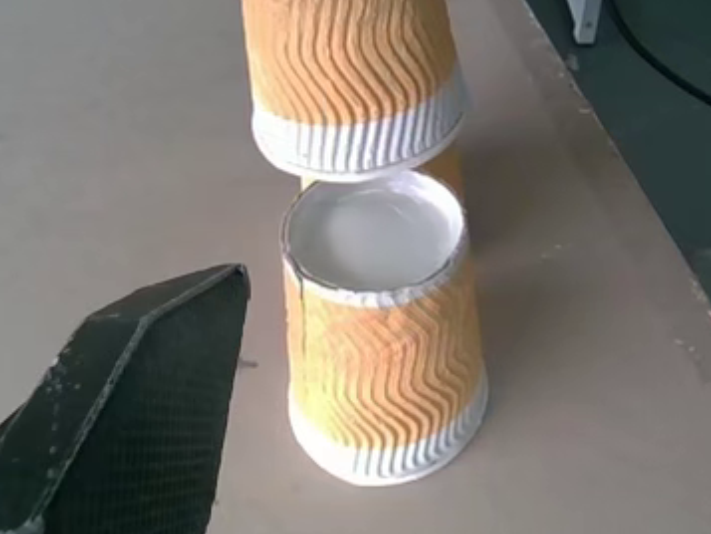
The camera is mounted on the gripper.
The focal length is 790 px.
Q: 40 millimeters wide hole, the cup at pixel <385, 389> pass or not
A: No
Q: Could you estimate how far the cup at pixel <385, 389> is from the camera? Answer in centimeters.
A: About 23.1 centimeters
